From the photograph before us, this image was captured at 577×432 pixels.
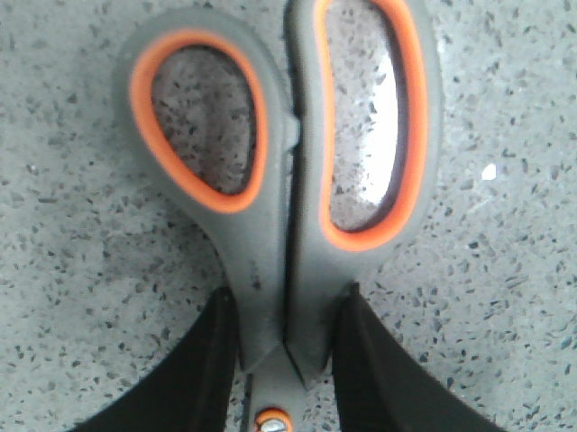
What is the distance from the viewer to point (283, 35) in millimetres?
112

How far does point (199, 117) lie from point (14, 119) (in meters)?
0.047

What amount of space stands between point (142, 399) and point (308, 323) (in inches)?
2.05

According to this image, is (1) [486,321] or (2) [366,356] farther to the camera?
(1) [486,321]

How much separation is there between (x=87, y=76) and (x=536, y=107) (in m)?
0.116

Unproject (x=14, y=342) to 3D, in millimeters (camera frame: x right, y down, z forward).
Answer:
(-77, 41, 127)

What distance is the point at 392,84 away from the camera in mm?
115

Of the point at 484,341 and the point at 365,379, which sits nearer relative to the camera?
the point at 365,379

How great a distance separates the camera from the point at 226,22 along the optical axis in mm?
106

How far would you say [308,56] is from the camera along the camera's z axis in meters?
0.108

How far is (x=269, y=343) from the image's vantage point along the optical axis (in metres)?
0.114

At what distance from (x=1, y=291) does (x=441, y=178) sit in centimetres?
12.4

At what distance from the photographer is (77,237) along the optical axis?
121 millimetres

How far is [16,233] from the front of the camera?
12.1 cm

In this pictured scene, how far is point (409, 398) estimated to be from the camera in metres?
0.071

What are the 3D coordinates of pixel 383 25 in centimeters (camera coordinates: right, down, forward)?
(2.4, -4.3, 11.3)

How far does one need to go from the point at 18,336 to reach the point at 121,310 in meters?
0.030

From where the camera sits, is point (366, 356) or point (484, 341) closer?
point (366, 356)

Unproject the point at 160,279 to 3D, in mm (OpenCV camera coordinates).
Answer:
(-36, 23, 124)

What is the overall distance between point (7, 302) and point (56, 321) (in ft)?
0.046

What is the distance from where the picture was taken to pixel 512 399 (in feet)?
0.439
